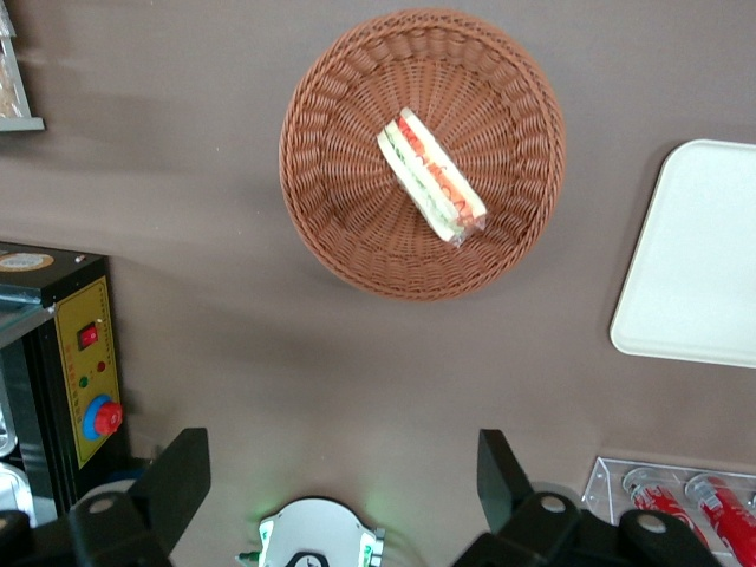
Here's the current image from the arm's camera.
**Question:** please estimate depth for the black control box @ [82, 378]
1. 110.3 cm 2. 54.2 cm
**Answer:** 2.

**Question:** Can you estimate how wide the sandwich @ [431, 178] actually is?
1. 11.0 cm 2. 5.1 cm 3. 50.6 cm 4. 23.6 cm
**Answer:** 2.

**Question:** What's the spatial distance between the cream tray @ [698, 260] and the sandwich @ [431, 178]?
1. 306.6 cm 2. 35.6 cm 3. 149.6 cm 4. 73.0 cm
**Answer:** 2.

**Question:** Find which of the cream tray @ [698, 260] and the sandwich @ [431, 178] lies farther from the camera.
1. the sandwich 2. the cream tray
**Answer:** 2.

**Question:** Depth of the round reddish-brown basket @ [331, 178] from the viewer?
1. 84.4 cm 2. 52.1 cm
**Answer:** 2.

